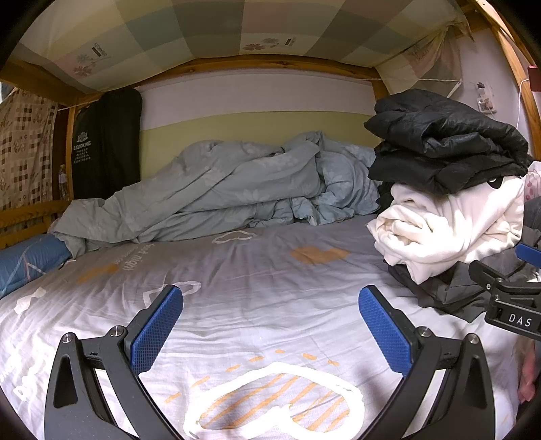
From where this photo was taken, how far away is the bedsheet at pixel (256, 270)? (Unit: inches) 16.2 in.
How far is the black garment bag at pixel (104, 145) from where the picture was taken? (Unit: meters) 0.787 m.
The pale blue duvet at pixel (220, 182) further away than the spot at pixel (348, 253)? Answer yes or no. Yes.
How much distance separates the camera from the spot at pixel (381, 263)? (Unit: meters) 0.356 m.
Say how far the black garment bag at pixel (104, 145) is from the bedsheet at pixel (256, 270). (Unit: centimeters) 106.7 cm.
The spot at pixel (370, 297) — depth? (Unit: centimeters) 9.3 cm.
